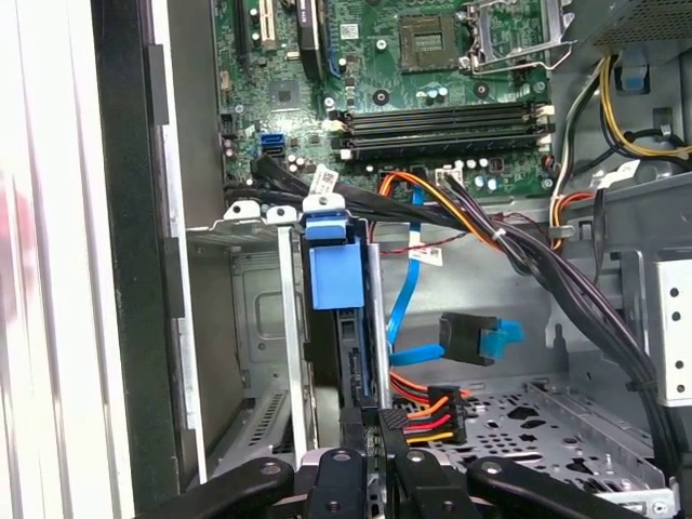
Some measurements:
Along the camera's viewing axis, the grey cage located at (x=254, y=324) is 33.1 cm out.
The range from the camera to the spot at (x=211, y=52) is 30.9 cm.
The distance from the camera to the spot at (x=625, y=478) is 19.6 cm.
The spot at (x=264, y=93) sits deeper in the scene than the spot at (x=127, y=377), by 15.5 cm.
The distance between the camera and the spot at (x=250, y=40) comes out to 31.2 cm.
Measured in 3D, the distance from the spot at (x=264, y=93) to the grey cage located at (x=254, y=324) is 17.4 cm.
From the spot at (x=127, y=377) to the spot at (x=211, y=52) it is 24.6 cm.
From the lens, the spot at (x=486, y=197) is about 31.8 cm away.
